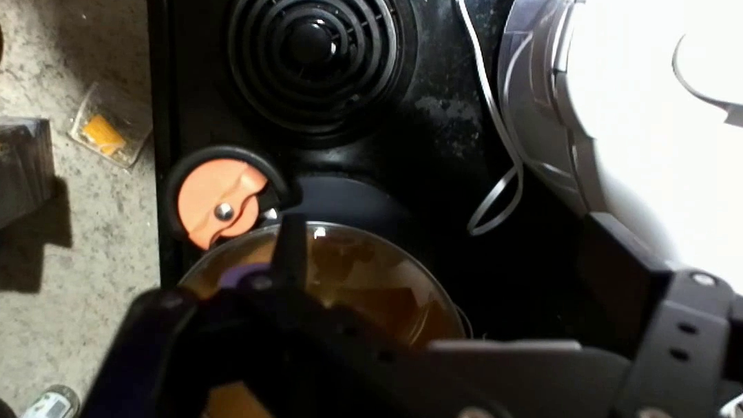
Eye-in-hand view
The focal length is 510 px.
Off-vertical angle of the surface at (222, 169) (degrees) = 78
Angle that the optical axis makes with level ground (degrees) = 72
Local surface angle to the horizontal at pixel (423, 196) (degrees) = 3
